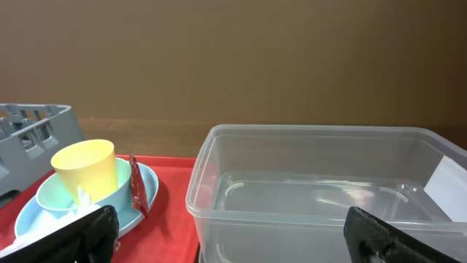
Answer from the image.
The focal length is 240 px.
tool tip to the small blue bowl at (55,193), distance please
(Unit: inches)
That's about 13.1 inches.

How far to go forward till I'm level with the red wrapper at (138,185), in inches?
It's 7.1 inches.

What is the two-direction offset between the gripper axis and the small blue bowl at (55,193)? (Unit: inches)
Shift 9.5 inches left and 5.5 inches down.

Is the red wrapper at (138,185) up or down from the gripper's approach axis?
The gripper should go down.

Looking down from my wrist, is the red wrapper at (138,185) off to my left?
Yes

